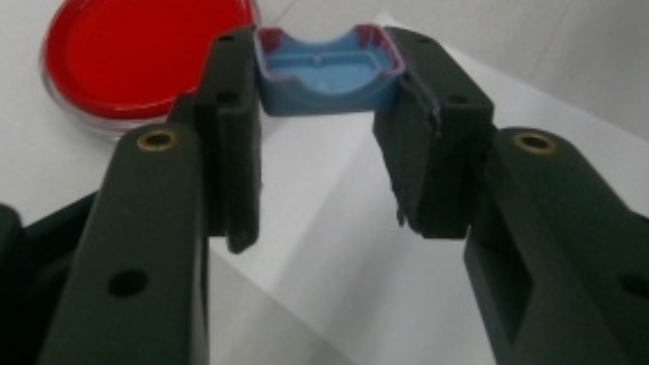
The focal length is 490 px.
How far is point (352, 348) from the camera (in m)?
0.128
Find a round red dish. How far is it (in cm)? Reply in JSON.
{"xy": [145, 46], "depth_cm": 17.4}
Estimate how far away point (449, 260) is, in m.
0.139
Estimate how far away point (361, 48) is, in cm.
8.2
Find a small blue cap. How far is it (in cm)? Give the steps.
Location: (327, 70)
Edge pixels: (262, 72), (404, 69)
Size in pixels = sqrt((404 - 262)^2 + (72 - 69)^2) = 142 px
Real size ≈ 2.3 cm
Depth = focal length * real size / size in pixels = 490 * 2.3 / 142 = 7.9 cm
